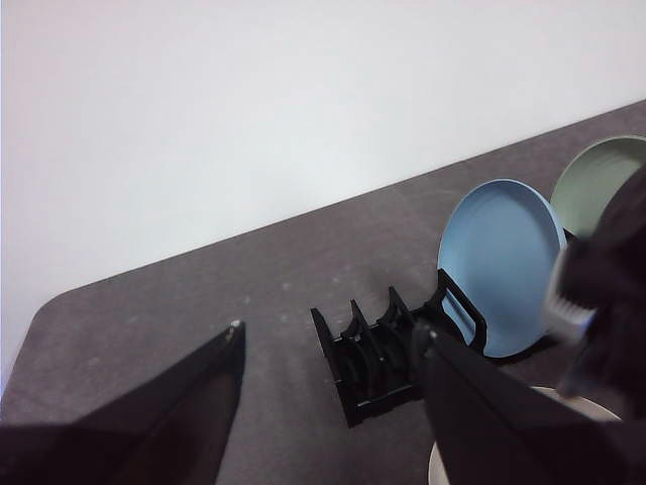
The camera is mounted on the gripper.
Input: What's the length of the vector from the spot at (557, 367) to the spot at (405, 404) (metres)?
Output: 0.177
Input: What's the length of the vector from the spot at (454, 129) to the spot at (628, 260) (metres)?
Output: 0.718
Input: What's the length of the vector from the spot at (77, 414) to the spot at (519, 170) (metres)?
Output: 0.806
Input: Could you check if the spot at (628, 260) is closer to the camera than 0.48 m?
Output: yes
